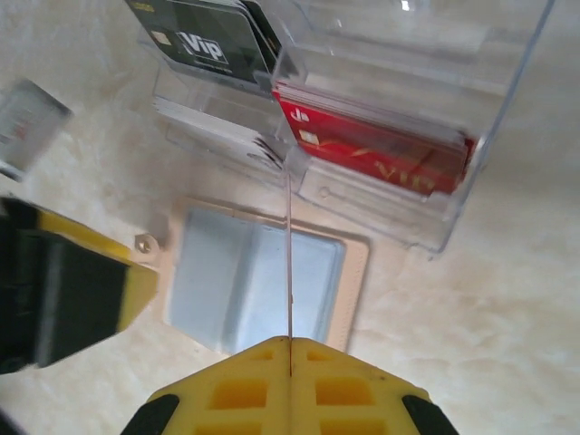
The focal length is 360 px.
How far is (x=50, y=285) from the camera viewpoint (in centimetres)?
15.7

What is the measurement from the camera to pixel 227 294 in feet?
0.831

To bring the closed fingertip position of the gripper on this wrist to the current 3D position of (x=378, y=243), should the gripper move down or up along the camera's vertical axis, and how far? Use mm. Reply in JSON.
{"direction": "up", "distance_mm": 22}

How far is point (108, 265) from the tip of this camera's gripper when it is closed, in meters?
0.120

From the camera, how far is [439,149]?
0.136m

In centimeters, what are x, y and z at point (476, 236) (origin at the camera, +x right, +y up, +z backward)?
(10.3, -0.8, -19.5)

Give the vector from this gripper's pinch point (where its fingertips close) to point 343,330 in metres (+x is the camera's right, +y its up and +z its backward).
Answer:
(0.033, -0.032, -0.128)

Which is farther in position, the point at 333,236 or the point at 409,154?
the point at 333,236

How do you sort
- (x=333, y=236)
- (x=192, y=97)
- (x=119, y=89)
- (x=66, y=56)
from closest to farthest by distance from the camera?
(x=333, y=236)
(x=192, y=97)
(x=119, y=89)
(x=66, y=56)

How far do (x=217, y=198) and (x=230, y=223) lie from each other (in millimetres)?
24

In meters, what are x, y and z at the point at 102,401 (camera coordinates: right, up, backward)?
(-0.166, -0.159, -0.312)

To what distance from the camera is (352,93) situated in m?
0.228

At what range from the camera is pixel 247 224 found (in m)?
0.254

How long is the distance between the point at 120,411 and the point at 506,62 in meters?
0.380

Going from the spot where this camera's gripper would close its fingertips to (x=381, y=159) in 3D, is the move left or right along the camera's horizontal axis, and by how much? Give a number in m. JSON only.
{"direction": "right", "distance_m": 0.042}

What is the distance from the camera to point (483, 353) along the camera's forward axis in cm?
19.1

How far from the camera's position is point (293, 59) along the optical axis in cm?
17.6

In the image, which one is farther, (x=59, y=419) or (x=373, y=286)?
(x=59, y=419)

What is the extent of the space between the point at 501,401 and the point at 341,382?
0.548 feet

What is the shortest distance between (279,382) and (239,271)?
0.185 m

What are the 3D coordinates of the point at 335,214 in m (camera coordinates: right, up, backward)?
(0.029, 0.005, -0.230)

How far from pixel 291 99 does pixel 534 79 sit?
13.3cm

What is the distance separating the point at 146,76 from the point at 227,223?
0.157 metres

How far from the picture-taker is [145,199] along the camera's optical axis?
0.302 m

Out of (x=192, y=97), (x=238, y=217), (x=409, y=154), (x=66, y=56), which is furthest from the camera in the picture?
(x=66, y=56)

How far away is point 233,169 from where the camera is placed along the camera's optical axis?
265 mm

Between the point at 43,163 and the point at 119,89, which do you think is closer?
the point at 119,89
